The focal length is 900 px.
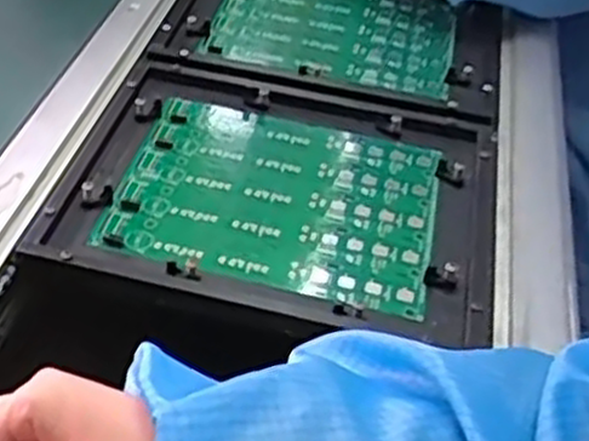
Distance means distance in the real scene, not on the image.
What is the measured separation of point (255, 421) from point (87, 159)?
12.07 inches

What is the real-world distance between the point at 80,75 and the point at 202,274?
238 millimetres

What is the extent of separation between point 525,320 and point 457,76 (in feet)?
0.893

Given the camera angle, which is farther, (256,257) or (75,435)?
(256,257)

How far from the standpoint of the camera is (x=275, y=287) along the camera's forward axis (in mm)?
524

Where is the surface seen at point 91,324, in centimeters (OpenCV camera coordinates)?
(-12.1, 6.2, 52.4)

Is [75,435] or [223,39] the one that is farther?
[223,39]

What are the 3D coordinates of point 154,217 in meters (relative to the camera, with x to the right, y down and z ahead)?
(-0.088, -0.002, 0.558)

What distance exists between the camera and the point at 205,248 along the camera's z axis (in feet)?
1.783

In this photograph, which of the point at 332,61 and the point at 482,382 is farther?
the point at 332,61

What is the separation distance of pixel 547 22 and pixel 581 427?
517 mm

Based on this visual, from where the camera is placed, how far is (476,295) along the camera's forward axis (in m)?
0.534

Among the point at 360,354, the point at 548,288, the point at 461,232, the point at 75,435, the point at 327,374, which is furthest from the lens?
the point at 461,232

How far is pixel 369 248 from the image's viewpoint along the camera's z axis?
0.565 m

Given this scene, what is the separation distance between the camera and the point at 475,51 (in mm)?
757

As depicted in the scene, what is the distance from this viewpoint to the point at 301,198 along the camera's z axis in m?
0.593

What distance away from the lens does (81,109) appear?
640 mm

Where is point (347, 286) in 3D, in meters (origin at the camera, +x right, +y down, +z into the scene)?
(0.031, 0.039, 0.535)

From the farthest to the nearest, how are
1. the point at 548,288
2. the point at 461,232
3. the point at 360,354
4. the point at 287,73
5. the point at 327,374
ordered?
1. the point at 287,73
2. the point at 461,232
3. the point at 548,288
4. the point at 360,354
5. the point at 327,374

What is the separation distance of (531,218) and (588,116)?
408 millimetres

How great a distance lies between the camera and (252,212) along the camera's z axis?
1.897ft

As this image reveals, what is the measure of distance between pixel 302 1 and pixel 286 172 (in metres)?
0.256

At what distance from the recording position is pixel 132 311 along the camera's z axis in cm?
51.4
